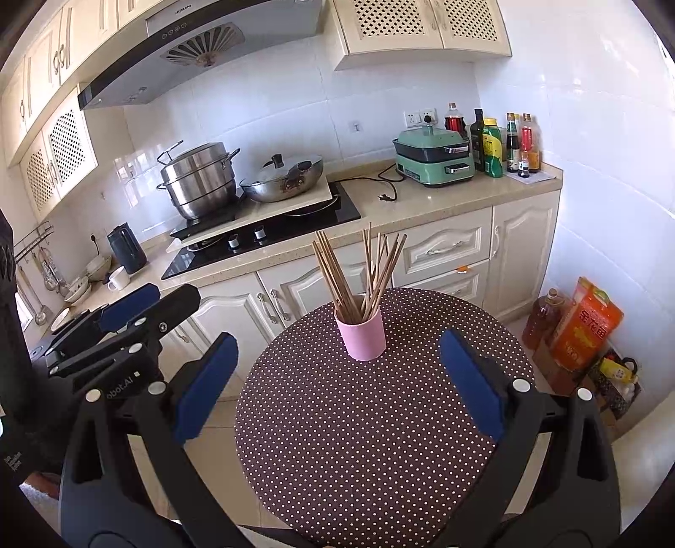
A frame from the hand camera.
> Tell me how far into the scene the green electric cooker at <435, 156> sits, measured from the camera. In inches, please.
32 in
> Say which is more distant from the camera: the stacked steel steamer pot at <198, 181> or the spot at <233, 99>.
The spot at <233, 99>
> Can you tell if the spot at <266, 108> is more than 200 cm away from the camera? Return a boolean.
False
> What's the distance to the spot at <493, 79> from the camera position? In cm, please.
87 cm
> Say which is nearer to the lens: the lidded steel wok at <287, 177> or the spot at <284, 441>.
The spot at <284, 441>
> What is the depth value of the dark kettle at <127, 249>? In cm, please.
94 cm
